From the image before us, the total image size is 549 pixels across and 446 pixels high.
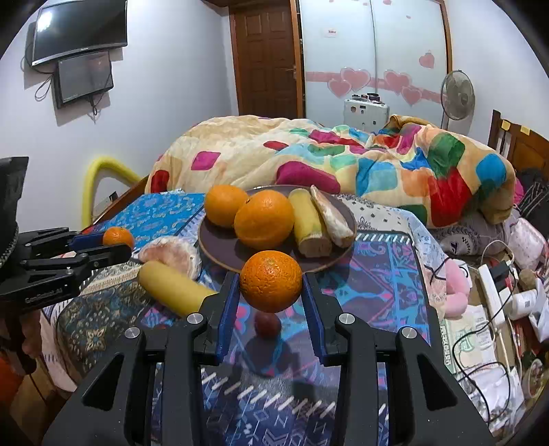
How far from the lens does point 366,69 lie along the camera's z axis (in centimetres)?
136.4

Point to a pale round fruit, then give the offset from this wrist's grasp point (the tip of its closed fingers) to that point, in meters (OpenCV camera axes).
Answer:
(172, 256), offset (-0.113, -0.004, 0.099)

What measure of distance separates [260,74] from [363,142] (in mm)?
2083

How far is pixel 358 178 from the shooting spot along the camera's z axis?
1.633 feet

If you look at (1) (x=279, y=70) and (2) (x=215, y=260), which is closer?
(2) (x=215, y=260)

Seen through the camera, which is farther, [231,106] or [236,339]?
[231,106]

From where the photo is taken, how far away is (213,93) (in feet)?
6.821

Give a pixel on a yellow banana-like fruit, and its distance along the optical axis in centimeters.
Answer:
(172, 288), 16.6 centimeters

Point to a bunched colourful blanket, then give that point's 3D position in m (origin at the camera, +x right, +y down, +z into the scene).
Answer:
[343,154], at (0.223, -0.215, 0.574)

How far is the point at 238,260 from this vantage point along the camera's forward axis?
0.726 ft

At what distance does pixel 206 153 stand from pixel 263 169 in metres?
0.248

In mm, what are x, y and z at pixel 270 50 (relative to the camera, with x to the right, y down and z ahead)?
(29, -2156, 1919)

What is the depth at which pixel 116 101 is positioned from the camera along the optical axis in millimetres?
951

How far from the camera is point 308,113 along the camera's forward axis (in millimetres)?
1821

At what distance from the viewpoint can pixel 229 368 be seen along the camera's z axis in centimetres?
13.5

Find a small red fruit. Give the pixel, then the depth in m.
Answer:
(268, 324), 0.158 m

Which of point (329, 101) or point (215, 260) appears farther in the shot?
point (329, 101)

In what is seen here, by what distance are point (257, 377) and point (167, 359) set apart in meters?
0.105

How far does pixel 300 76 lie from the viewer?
5.172ft

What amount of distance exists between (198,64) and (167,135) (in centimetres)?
95.0

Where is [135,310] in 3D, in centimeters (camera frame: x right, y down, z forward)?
(-13.9, 8.7, 17.9)

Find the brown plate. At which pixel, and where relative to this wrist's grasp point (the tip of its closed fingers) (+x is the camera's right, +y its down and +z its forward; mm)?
(223, 252), offset (-51, -9, 103)
